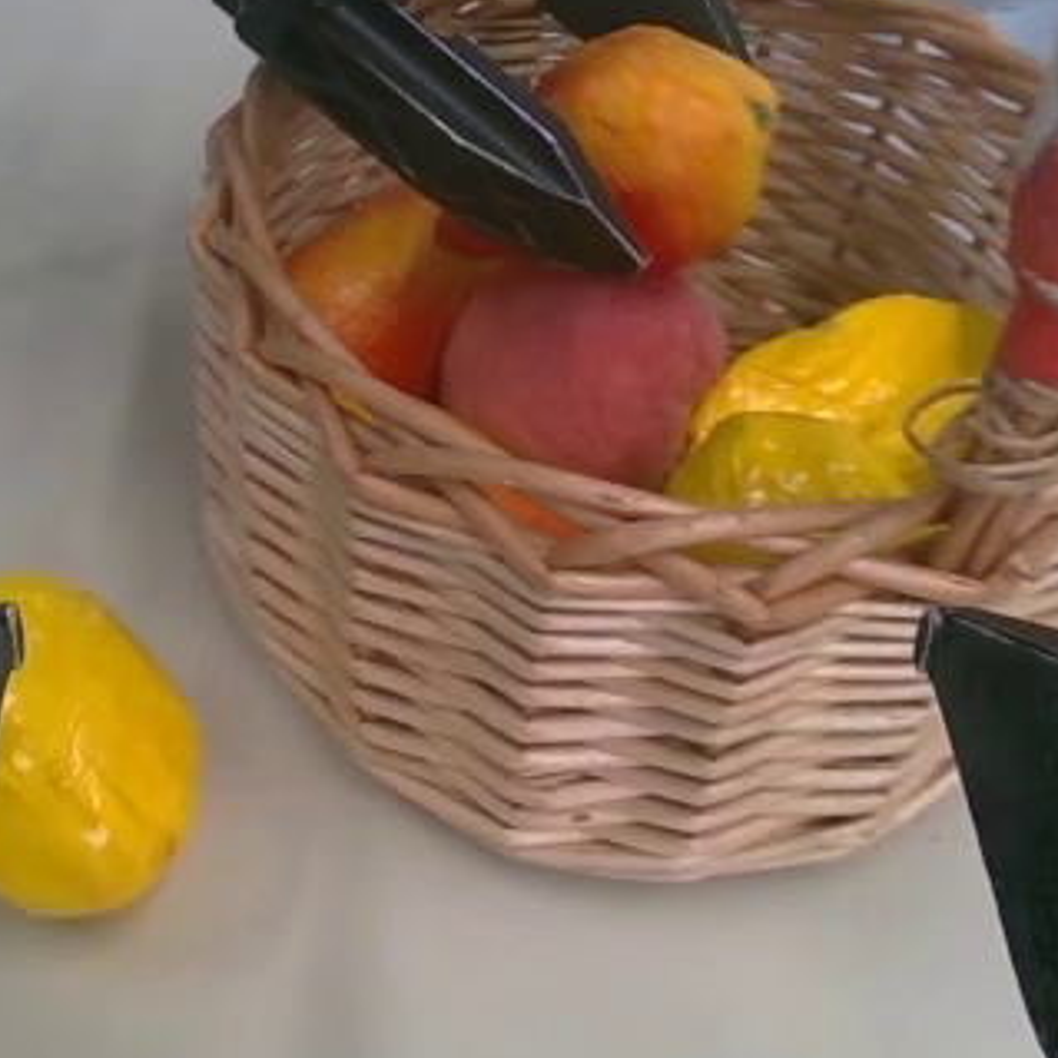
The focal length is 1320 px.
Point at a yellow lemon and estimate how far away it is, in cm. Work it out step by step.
Location: (91, 784)
Edge pixels: (35, 578), (112, 911)
Size in pixels = sqrt((112 - 35)**2 + (911 - 578)**2) = 342 px
True size ~ 6.5 cm
Depth = focal length * true size / size in pixels = 1320 * 6.5 / 342 = 25.1 cm
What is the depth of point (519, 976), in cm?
25.5
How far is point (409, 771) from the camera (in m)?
0.261
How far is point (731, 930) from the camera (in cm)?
26.1
